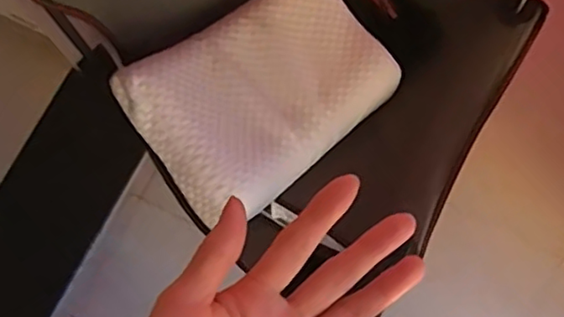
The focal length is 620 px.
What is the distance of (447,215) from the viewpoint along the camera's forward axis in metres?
1.40

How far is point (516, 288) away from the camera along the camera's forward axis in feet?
4.42

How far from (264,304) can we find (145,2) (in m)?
0.80

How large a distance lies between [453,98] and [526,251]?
515 mm

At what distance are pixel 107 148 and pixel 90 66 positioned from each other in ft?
0.62

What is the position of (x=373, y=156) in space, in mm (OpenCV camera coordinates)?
(159, -1, 1075)

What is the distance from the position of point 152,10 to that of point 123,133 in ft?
1.41

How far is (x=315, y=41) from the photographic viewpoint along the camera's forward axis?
1099mm

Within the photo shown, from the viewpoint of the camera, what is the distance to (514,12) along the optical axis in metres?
1.07

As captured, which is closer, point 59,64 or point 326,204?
point 326,204

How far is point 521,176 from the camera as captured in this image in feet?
4.59

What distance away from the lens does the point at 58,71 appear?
1.53m

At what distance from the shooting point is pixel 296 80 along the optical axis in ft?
3.51

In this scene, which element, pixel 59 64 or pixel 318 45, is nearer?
pixel 318 45

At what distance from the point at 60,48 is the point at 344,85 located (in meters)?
0.77

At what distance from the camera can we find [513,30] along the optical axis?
1.04m

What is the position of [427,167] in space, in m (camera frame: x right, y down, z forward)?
(0.243, 0.017, 1.035)

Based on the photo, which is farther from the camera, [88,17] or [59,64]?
[59,64]

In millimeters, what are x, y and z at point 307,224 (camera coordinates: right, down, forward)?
(13, 34, 316)

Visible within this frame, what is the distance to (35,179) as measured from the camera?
1.37 metres

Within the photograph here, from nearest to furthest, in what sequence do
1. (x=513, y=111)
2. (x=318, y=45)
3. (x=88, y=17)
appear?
(x=88, y=17) < (x=318, y=45) < (x=513, y=111)

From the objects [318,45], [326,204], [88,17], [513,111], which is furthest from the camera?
[513,111]

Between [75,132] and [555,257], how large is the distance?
1.10m
